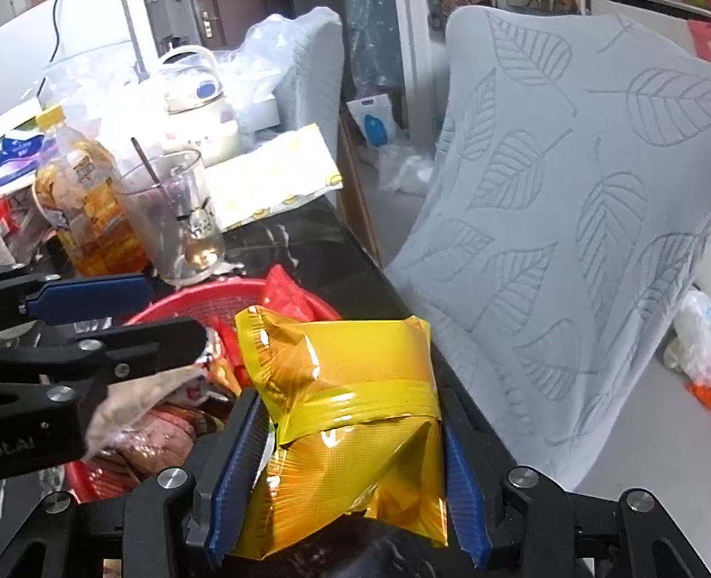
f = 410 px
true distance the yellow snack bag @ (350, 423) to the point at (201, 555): 4.4 cm
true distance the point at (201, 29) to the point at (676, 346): 397.2 cm
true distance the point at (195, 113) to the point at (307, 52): 17.2 cm
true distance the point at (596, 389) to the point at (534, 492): 38.2 cm
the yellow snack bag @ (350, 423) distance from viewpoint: 8.9 cm
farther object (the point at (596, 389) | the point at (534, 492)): the point at (596, 389)
